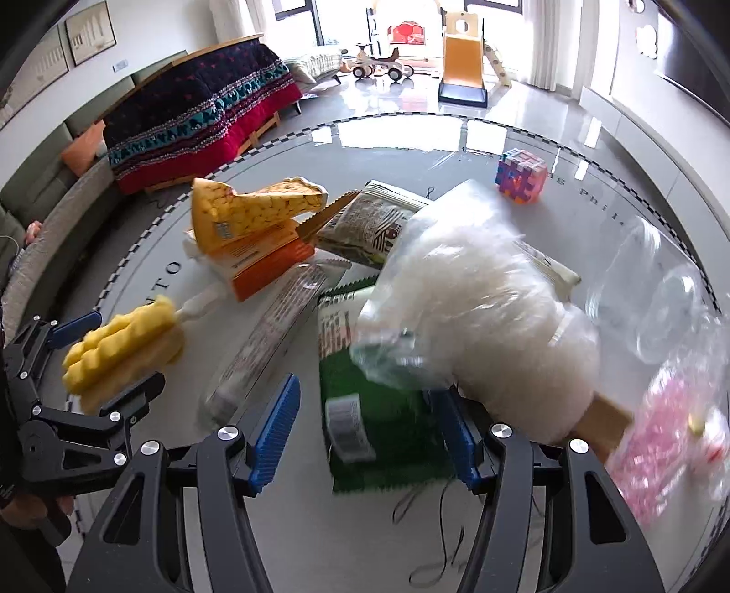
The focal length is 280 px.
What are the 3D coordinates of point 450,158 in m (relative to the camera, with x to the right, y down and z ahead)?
(0.095, -0.164, 0.268)

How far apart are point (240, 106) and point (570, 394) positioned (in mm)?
1525

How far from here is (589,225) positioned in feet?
0.66

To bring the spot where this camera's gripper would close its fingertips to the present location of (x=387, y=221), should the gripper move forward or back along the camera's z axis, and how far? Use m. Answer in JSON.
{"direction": "forward", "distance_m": 0.026}

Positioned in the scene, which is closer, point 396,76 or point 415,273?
point 415,273

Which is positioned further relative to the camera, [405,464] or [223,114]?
[223,114]

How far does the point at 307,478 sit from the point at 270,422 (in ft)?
0.23

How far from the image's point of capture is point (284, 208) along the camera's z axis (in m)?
0.16

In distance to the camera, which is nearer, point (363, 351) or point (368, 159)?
point (363, 351)

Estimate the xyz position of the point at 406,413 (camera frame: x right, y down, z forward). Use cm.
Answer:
(1.6, 4.1, 10.0)

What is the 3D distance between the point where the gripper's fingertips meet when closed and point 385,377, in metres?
0.04

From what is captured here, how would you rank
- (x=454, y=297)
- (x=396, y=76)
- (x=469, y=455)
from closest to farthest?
1. (x=469, y=455)
2. (x=454, y=297)
3. (x=396, y=76)

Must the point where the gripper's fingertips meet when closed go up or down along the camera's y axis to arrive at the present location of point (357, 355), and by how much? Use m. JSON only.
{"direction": "up", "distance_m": 0.019}

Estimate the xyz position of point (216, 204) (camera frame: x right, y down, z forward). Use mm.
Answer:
(-89, -61, 143)

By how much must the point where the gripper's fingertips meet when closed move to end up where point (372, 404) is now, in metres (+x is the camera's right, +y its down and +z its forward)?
(0.002, 0.001, -0.027)

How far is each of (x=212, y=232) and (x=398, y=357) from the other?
0.449 feet

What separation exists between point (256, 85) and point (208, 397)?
1.60 m

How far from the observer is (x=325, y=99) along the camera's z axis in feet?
5.49

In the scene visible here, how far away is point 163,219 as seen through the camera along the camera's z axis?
28.2 centimetres

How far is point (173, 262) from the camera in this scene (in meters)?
0.23

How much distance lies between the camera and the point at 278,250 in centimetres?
18.5

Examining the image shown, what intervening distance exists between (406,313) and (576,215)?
0.809 feet

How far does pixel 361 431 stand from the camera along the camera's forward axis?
10.1 centimetres

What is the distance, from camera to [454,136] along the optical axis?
0.30 meters

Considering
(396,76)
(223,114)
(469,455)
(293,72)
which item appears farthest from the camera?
(396,76)

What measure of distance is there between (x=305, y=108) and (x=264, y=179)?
1851 mm

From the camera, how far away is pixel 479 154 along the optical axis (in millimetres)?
271
